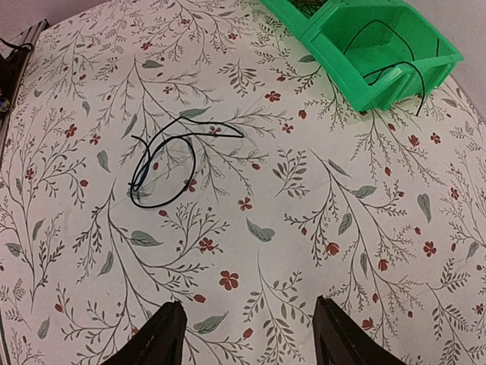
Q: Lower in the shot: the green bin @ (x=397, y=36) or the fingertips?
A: The fingertips are lower in the shot.
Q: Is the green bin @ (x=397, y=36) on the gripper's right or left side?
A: Should be right.
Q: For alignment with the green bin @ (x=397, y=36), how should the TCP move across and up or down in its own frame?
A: The gripper should go 23.2 cm right and 15.6 cm up.
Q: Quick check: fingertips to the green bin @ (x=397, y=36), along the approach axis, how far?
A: 30.3 cm forward.
